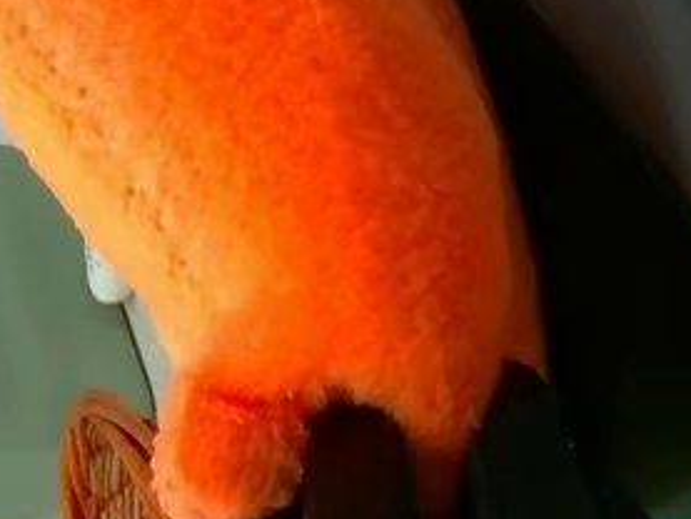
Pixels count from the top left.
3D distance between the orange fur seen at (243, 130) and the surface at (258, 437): 0.025 metres
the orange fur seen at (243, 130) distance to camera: 0.081 metres
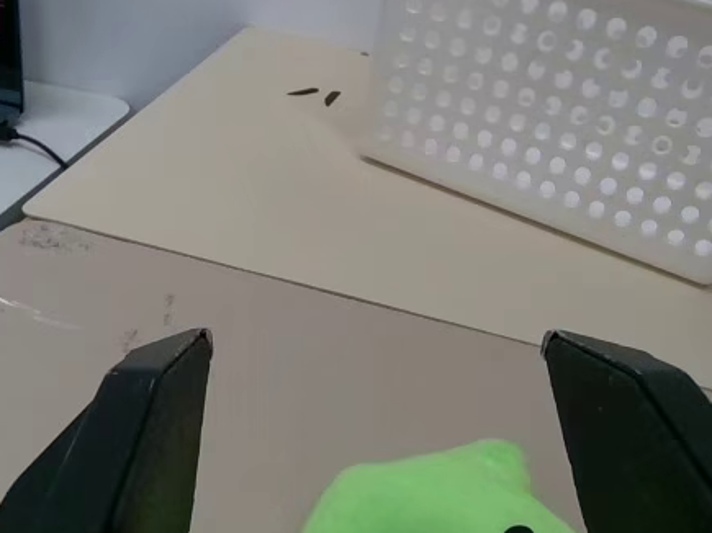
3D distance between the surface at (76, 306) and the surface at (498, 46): 0.253 metres
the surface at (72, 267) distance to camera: 0.284 metres
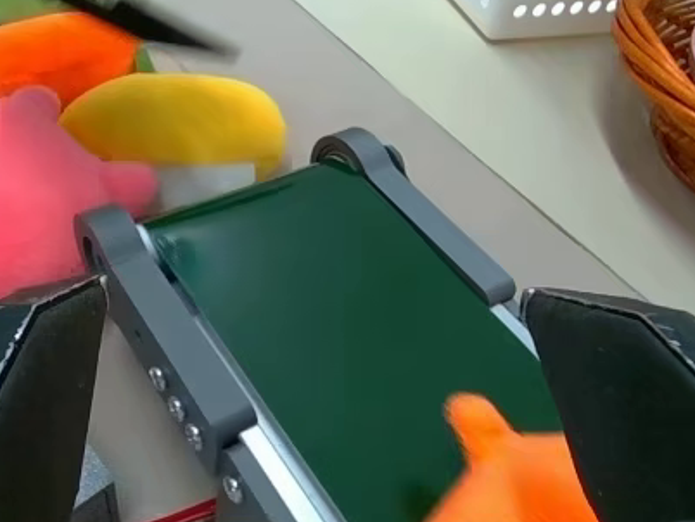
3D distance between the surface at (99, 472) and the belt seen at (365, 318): 0.096 metres
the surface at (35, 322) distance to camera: 0.070 metres
